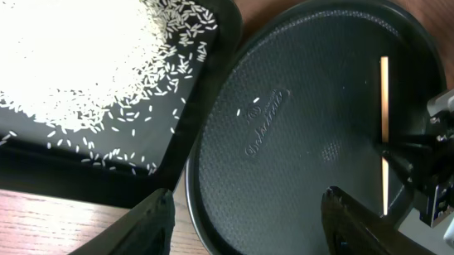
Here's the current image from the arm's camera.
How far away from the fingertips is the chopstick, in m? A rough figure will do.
0.30 m.
